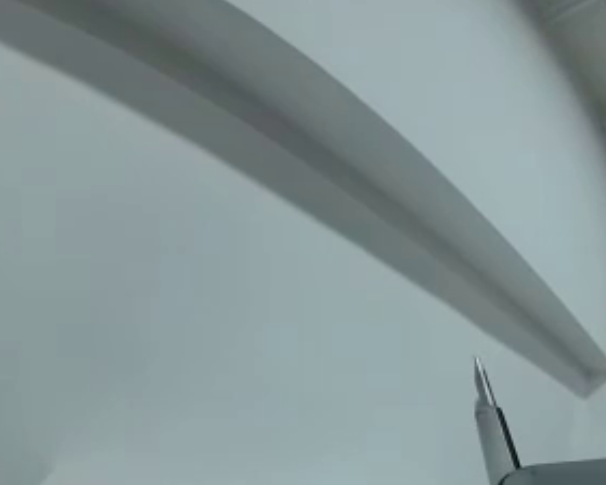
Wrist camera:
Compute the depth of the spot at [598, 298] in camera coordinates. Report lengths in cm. It's 92.9 centimetres away.
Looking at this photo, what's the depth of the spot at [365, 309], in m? Estimated at 0.666 metres.
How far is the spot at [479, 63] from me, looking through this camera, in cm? Its depth is about 87.0 centimetres.
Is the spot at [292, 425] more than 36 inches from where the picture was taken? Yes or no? no
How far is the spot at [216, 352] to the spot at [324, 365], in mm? Straight line: 195 millimetres.
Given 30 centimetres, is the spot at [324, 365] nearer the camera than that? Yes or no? no
